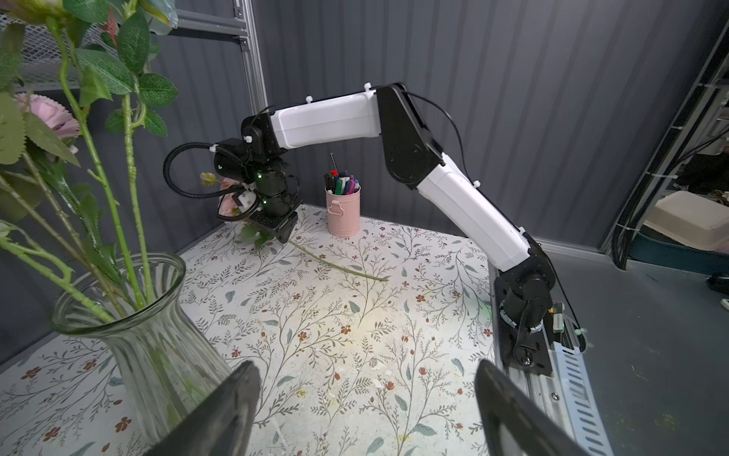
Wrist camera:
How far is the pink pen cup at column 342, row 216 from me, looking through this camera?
65.7 cm
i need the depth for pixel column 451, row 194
36.7 cm
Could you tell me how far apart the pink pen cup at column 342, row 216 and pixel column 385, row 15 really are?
45.1 cm
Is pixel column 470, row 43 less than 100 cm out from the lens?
yes
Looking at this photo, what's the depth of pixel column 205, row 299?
50.5 cm
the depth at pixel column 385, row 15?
58.9 cm
